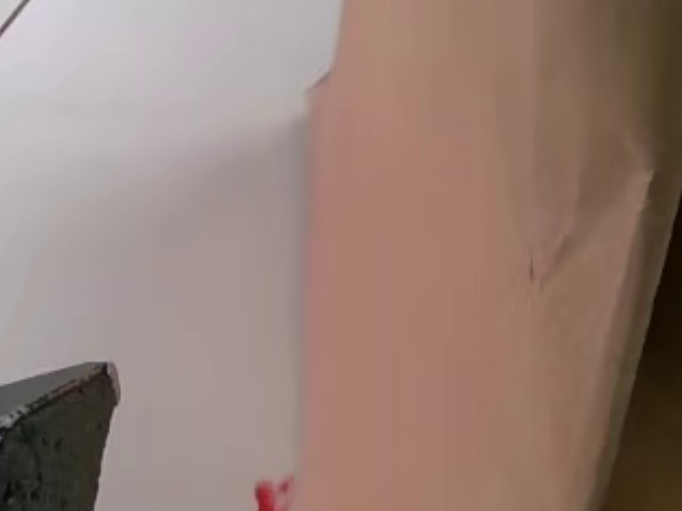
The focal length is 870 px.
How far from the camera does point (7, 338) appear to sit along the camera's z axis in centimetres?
20.9

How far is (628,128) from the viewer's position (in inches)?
3.10

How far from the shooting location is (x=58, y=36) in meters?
0.312

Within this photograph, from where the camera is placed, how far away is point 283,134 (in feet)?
0.919

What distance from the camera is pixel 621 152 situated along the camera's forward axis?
80 millimetres

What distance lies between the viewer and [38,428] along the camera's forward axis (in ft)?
0.251

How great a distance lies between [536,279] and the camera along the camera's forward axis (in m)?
0.090

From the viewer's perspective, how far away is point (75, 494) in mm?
85
